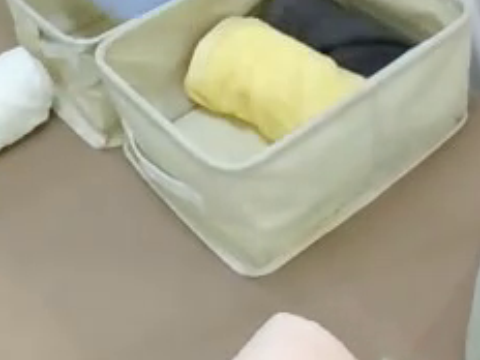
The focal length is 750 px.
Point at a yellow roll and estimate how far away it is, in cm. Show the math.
Location: (251, 73)
Opposite edges: (248, 122), (294, 39)
Size in the image = sqrt((294 - 248)^2 + (122 - 39)^2) = 95 px
Physical size: about 8.9 cm
Depth = focal length * physical size / size in the image = 750 * 8.9 / 95 = 70.3 cm
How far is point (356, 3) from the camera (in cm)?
72.3
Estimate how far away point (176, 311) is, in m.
0.62
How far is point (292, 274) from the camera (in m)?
0.62
